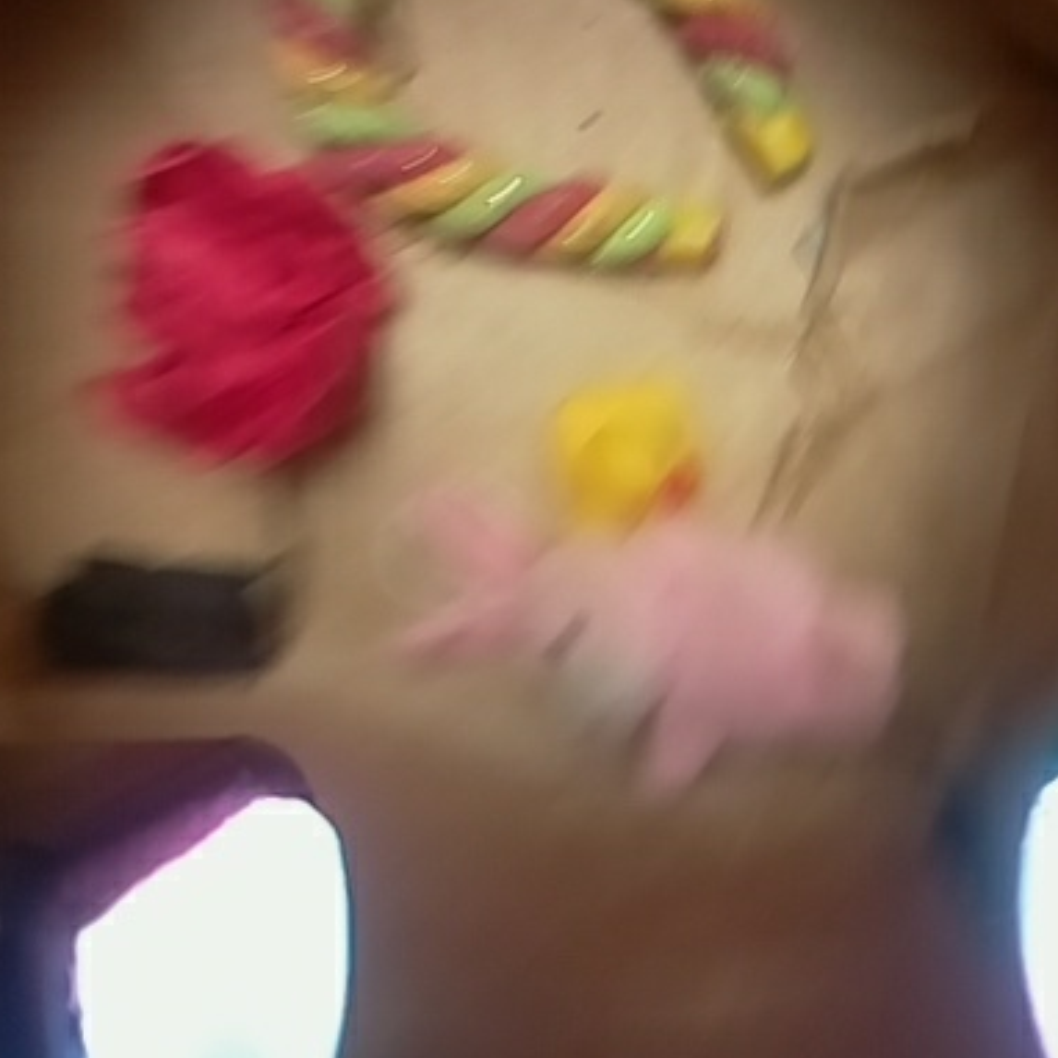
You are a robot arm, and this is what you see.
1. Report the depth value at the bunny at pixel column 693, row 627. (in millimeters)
172 mm
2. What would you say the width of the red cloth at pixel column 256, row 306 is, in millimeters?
41 mm
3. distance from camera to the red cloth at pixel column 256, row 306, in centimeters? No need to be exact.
15 cm
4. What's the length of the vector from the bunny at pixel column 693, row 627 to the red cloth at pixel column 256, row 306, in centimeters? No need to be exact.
10 cm
